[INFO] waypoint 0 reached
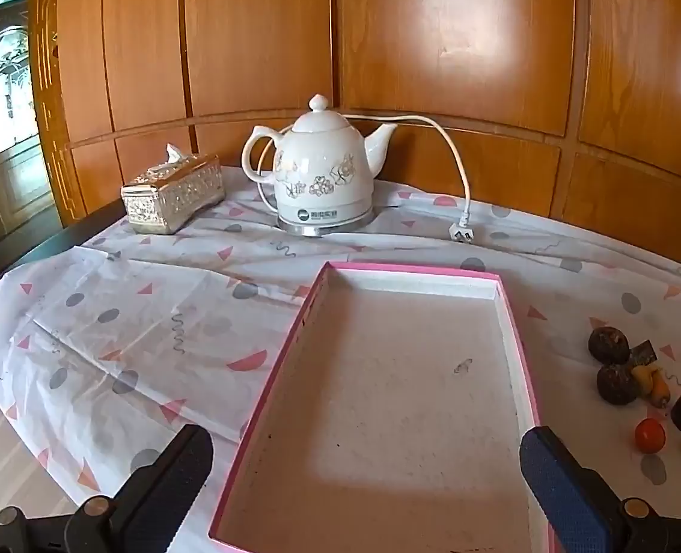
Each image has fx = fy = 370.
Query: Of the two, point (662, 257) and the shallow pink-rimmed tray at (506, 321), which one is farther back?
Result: point (662, 257)
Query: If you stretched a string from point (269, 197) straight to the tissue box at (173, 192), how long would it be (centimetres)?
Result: 17.1 centimeters
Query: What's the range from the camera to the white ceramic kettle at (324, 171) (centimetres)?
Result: 49.5 centimeters
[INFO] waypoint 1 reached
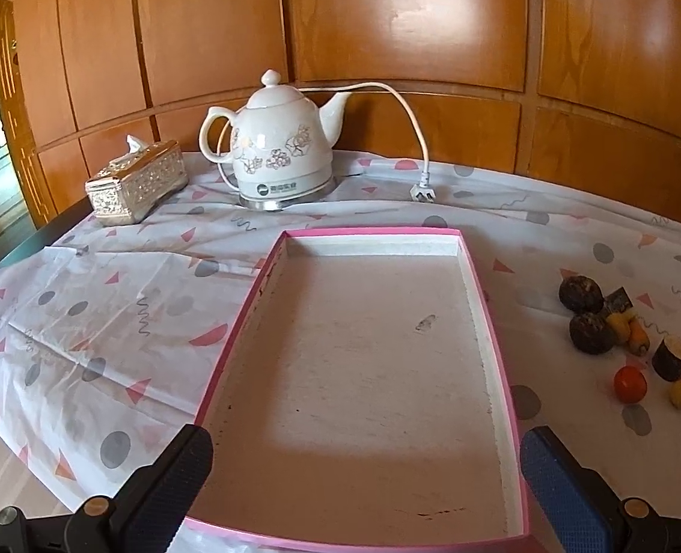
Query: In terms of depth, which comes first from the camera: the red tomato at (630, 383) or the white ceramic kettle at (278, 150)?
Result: the red tomato
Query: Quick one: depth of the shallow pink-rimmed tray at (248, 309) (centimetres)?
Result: 30.0 centimeters
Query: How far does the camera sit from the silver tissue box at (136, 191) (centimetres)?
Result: 56.2 centimeters
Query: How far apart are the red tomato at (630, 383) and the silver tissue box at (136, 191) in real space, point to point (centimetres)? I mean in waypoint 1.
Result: 71.4 centimeters
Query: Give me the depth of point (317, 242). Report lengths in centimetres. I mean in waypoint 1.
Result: 39.5 centimeters
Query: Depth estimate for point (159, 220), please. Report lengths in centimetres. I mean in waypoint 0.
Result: 58.6 centimeters
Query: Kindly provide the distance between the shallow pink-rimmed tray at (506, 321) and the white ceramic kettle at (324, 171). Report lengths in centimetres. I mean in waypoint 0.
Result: 31.2 centimeters
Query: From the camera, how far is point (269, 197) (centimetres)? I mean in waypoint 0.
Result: 62.8 centimeters
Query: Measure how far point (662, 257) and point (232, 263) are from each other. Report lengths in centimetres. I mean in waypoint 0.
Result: 66.9 centimeters
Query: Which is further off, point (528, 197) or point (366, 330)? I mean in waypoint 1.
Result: point (528, 197)
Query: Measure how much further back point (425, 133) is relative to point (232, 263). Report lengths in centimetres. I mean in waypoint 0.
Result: 8.2 centimeters
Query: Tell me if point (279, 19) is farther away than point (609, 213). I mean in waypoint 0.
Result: yes
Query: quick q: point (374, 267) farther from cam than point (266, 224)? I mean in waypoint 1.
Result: no
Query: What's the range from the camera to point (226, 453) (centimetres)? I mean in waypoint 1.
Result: 21.5 centimeters
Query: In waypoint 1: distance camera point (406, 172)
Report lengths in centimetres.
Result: 56.5 centimeters
